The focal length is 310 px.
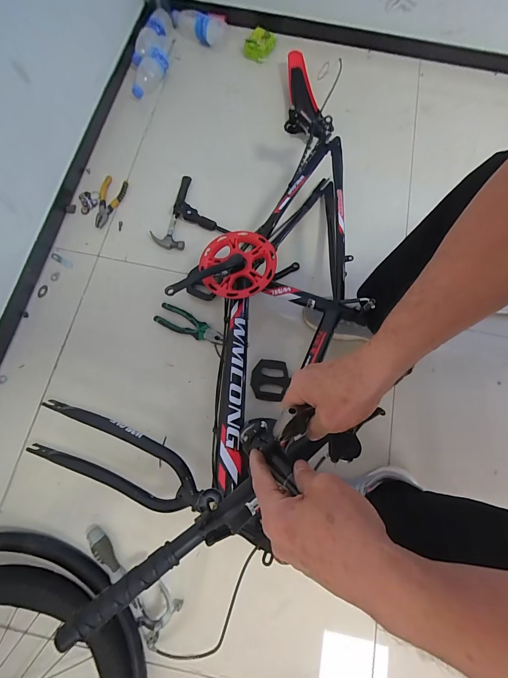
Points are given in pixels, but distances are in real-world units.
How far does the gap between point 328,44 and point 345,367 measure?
1205 mm

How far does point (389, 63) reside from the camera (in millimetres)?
973

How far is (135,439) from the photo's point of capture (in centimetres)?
59.6

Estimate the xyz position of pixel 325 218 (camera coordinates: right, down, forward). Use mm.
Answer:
(194, -329, 856)

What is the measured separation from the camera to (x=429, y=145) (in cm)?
115.3

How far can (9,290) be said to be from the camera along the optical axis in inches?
28.50

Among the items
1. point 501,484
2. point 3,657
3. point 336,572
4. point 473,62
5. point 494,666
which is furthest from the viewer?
point 473,62

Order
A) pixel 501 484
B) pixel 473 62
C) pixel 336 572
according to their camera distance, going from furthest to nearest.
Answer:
1. pixel 473 62
2. pixel 501 484
3. pixel 336 572

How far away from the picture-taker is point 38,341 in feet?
2.401

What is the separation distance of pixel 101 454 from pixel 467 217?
0.761 m

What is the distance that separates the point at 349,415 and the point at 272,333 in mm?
527

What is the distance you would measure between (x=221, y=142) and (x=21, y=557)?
1.096m

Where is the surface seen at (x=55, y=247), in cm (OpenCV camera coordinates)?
(-50.2, -23.0, 79.1)

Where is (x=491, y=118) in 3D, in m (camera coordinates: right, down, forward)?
(0.814, -0.756, 1.076)

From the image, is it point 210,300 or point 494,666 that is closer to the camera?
point 494,666

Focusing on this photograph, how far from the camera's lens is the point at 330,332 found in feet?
2.130

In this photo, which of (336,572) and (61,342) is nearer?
(336,572)

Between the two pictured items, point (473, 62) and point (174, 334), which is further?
point (473, 62)

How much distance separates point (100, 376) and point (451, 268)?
0.712 metres

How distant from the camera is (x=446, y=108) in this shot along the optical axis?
1.065 m

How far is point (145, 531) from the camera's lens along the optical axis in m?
0.642

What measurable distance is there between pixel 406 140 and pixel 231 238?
2.891 ft

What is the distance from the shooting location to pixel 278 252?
0.815 meters
